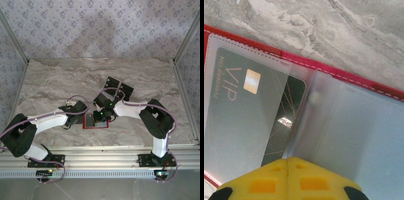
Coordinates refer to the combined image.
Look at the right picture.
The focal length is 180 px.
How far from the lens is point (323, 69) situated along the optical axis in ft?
0.275

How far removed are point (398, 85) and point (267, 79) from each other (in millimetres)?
60

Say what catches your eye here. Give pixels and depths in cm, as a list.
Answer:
- half-sleeved credit card (244,121): 10.5 cm

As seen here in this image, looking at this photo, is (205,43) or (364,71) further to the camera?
(205,43)

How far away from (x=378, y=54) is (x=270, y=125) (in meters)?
0.063

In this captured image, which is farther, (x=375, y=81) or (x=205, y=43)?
(x=205, y=43)

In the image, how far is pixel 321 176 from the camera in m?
0.073

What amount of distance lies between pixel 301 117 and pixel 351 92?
2.7cm

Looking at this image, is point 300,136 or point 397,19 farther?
point 300,136

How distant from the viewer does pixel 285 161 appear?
0.086m

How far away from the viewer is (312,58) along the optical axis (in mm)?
86

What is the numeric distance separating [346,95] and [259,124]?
0.050 metres

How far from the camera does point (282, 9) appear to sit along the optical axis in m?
0.086

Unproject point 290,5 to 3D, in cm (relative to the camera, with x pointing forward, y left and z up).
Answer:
(8.4, 0.6, 4.4)

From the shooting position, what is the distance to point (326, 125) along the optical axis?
0.286 feet

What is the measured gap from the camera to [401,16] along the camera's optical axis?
0.235ft

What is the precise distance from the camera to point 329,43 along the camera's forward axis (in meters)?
0.082

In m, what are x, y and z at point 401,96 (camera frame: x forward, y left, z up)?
(0.076, -0.039, 0.001)
